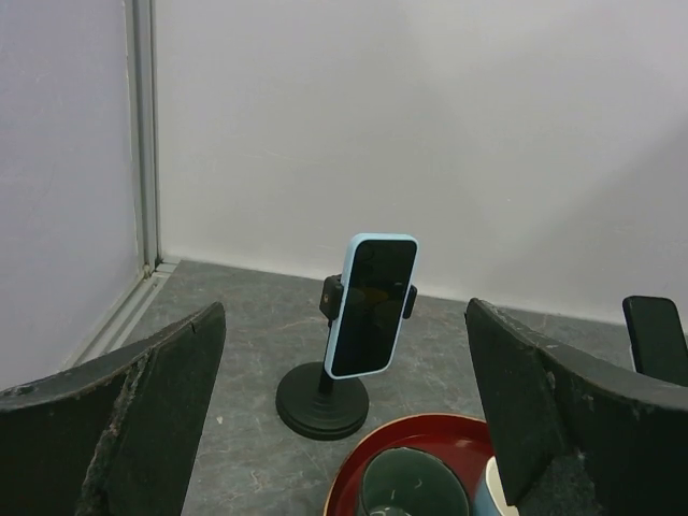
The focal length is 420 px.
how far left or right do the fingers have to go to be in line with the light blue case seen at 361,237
1.2 centimetres to the right
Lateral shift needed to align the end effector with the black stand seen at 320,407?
3.2 centimetres to the left
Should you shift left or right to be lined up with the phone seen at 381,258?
right
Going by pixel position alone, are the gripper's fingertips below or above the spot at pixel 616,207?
below
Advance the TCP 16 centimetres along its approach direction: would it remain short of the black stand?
no
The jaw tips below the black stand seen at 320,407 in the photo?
no
